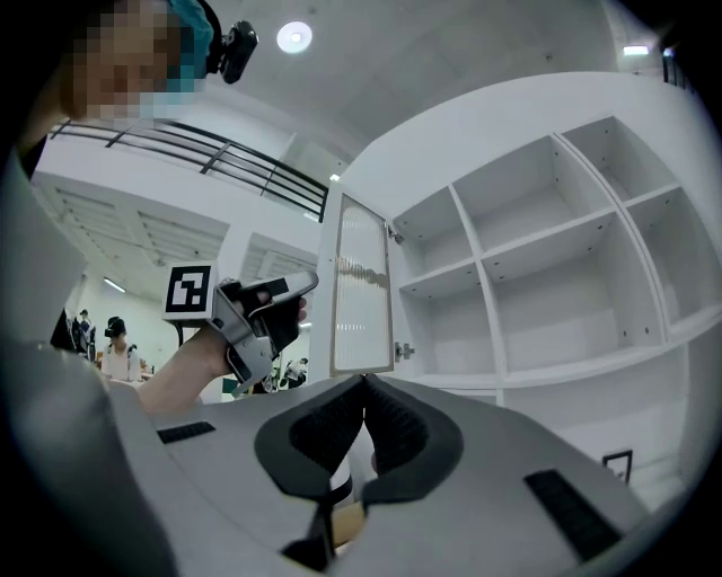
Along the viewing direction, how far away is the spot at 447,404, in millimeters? 66 mm.
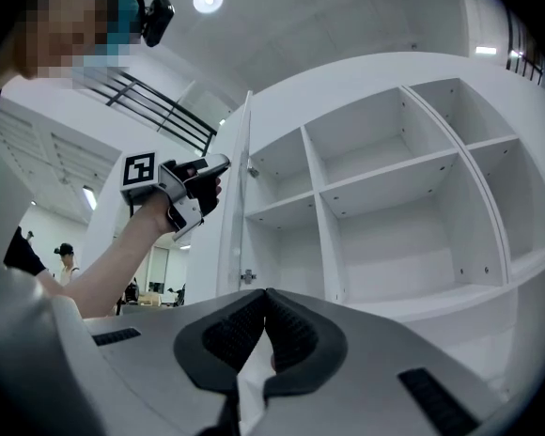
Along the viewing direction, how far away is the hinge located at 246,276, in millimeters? 473 mm.
